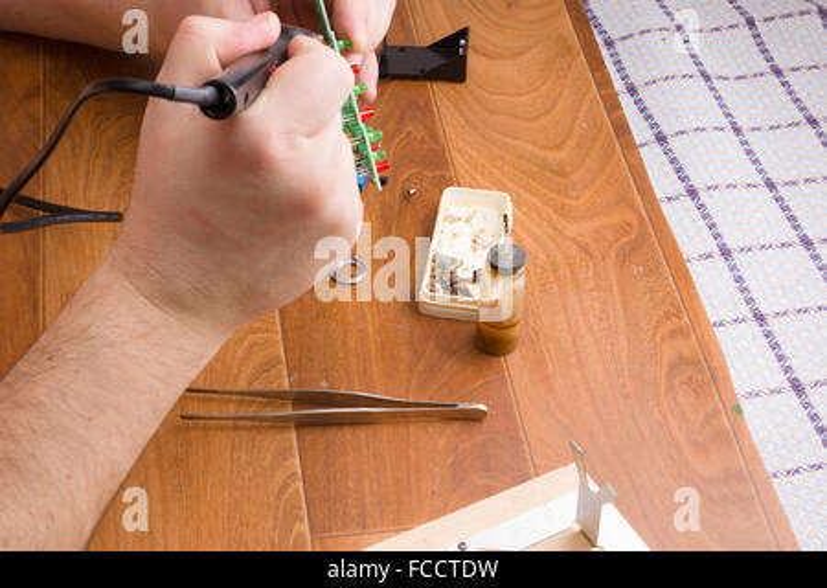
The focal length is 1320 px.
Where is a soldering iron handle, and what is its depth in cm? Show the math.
Location: (249, 76)
Endpoints: (210, 116), (300, 28)
Span in pixels = √((300 − 210)² + (116 − 28)²) = 126 px
Actual span ≈ 4.8 cm
Distance from the camera = focal length × actual span / span in pixels = 1320 × 4.8 / 126 = 50.3 cm
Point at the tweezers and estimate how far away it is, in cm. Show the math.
Location: (342, 410)
Endpoints: (184, 418), (486, 414)
Span in pixels = √((486 − 184)² + (418 − 414)²) = 302 px
Actual span ≈ 14.1 cm
Distance from the camera = focal length × actual span / span in pixels = 1320 × 14.1 / 302 = 61.6 cm
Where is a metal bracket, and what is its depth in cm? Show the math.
Location: (429, 59)
Endpoints: (379, 67), (467, 54)
Span in pixels = √((467 − 379)² + (67 − 54)²) = 89 px
Actual span ≈ 5.3 cm
Distance from the camera = focal length × actual span / span in pixels = 1320 × 5.3 / 89 = 78.6 cm
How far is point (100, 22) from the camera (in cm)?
74.6
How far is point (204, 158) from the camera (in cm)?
51.1
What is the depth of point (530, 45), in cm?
80.5
